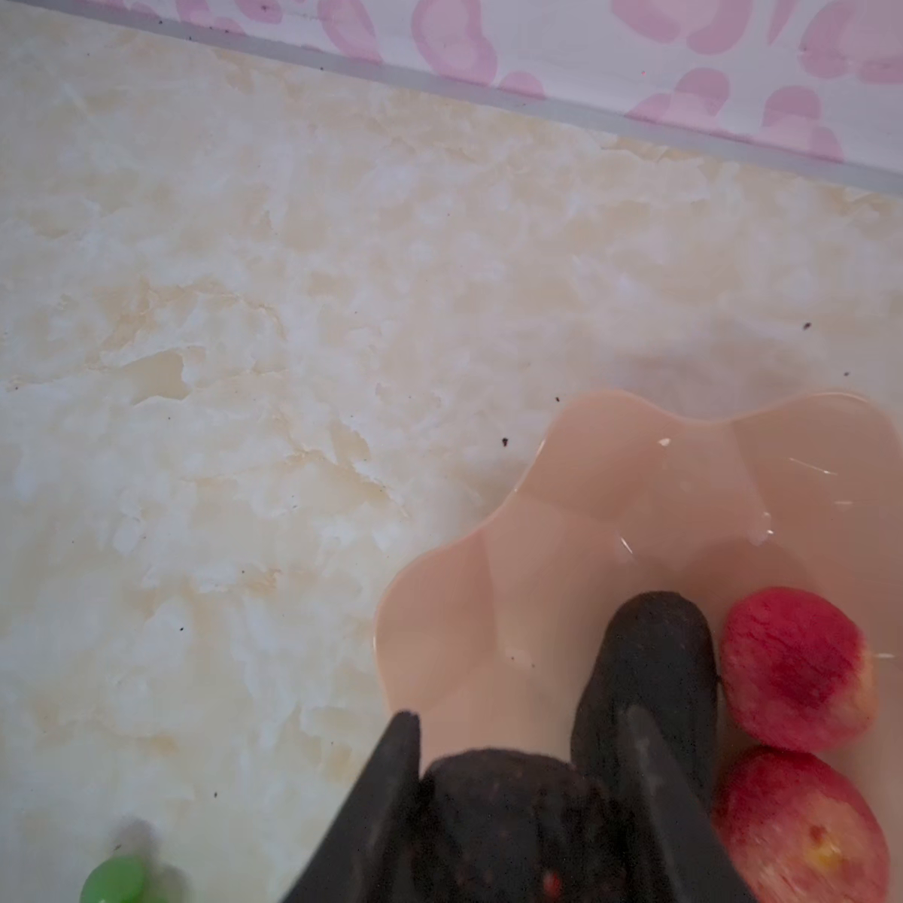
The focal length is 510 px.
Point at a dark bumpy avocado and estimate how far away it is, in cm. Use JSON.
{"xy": [655, 669], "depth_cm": 17.4}
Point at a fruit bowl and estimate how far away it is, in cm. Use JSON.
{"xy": [706, 509], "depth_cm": 21.0}
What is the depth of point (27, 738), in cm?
22.0
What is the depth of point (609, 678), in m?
0.179
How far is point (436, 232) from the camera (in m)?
0.293
